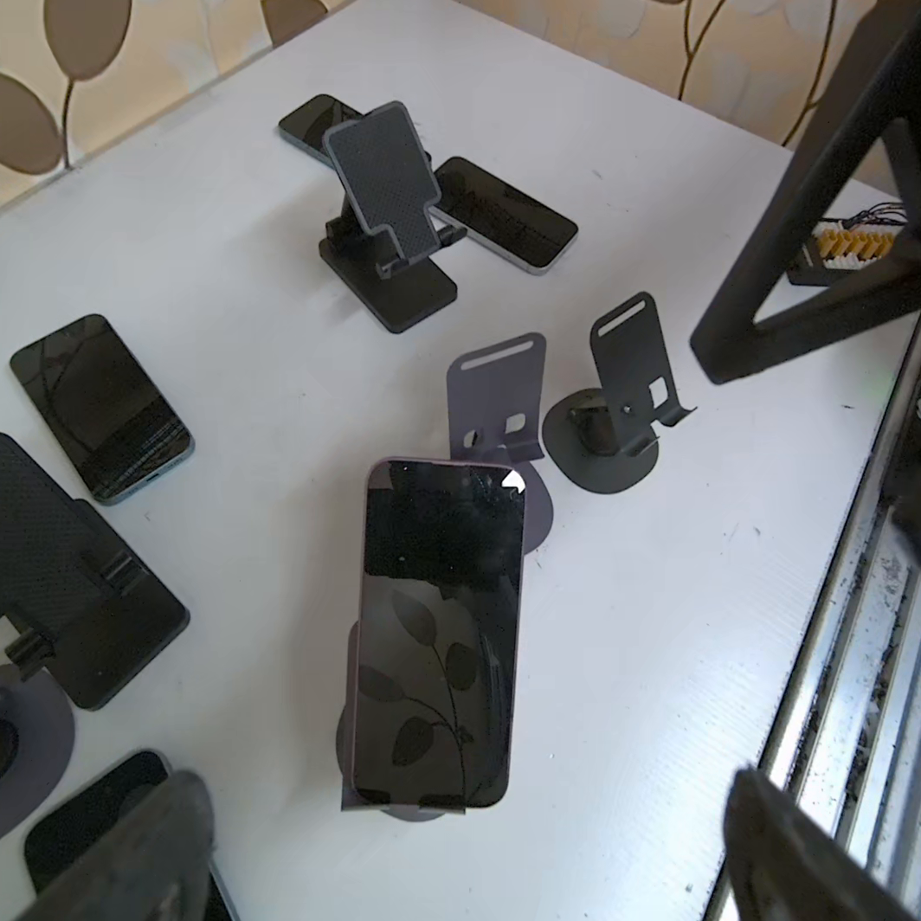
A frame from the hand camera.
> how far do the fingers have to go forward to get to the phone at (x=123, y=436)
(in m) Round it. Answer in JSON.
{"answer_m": 0.30}
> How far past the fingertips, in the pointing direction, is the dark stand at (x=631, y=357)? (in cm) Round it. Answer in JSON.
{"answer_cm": 29}
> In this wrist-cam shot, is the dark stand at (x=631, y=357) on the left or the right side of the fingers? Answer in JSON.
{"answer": "right"}
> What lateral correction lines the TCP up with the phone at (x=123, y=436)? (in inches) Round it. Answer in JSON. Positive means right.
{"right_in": -9}
